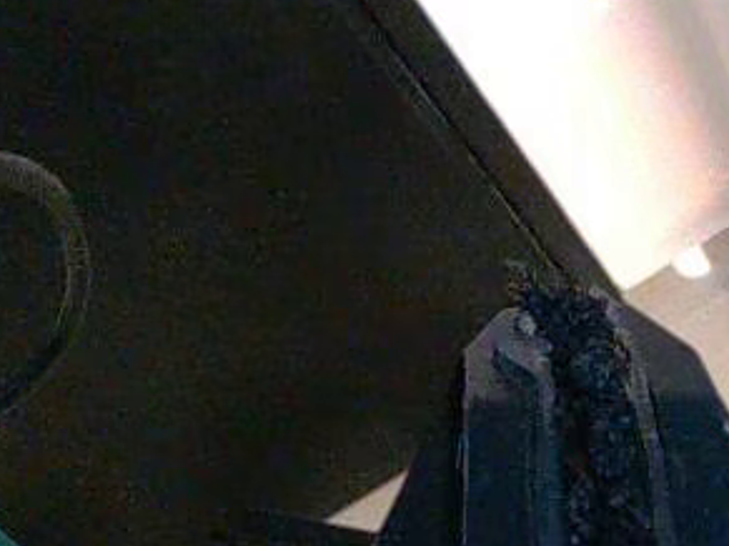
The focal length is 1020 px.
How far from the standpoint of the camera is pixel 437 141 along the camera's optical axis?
32.59 inches

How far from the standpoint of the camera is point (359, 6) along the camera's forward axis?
28.59 inches

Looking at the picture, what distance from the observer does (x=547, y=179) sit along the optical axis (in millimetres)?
916

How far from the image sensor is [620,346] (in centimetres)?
8.8

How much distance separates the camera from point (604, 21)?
805mm

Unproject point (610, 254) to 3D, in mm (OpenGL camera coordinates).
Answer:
(247, 20, -995)

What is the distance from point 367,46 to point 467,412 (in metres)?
0.696

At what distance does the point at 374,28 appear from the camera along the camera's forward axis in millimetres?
739

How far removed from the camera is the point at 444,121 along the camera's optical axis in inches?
31.80

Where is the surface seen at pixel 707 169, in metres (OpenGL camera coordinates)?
(0.327, 0.100, -0.930)

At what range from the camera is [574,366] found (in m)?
0.085

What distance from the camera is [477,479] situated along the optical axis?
73 millimetres

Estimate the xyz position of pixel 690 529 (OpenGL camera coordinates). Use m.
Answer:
(0.024, -0.019, -0.072)
